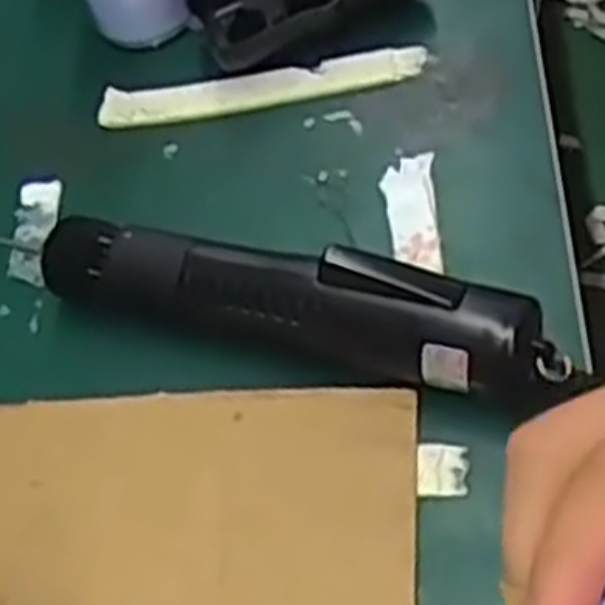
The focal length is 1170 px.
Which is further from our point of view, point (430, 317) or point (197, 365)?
point (197, 365)

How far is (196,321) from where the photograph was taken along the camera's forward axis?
1.453 feet

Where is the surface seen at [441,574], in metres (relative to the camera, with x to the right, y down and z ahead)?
(0.046, 0.090, 0.391)

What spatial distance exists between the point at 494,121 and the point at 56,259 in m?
0.186

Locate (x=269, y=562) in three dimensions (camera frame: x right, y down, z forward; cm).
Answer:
(-1.1, 8.7, 40.0)

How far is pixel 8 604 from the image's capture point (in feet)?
1.323

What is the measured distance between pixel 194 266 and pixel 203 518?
9.3cm

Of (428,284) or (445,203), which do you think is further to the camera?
(445,203)

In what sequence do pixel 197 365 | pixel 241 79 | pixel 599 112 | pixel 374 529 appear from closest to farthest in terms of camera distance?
1. pixel 374 529
2. pixel 197 365
3. pixel 241 79
4. pixel 599 112

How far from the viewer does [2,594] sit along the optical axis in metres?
0.406

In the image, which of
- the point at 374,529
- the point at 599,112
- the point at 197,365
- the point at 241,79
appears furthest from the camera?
the point at 599,112

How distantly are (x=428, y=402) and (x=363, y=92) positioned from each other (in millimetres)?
158

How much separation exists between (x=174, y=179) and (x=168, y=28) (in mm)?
81

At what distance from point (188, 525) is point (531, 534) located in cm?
19.4

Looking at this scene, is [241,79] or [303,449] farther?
[241,79]

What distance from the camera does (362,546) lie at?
1.298 ft

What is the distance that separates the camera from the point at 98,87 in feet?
1.753

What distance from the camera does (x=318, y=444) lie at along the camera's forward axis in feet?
1.367

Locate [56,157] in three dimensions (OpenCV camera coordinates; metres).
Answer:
(-0.108, -0.064, 0.521)

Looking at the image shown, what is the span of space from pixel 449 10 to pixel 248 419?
0.222m

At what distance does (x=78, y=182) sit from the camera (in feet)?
1.682

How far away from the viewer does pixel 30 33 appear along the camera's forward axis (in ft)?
1.856

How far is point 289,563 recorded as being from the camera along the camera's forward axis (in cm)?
39.8
